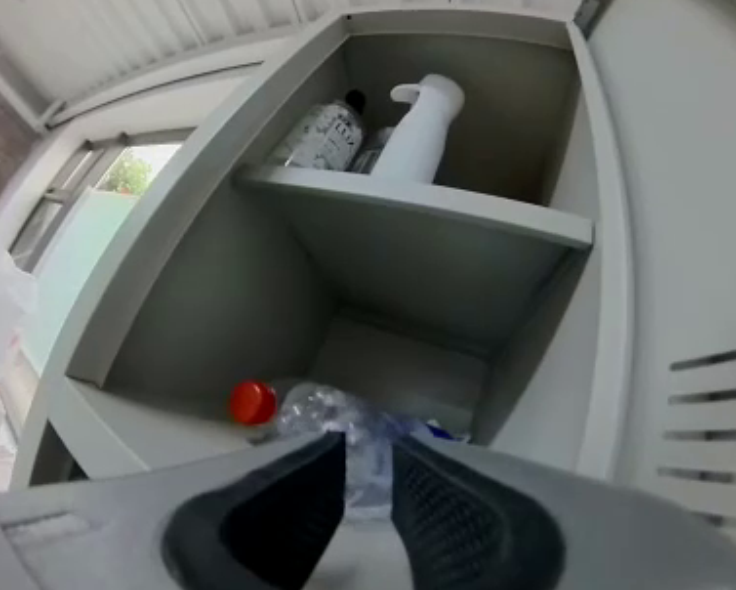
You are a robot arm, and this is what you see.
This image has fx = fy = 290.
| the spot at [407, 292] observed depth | 379 mm |
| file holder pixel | not in frame |
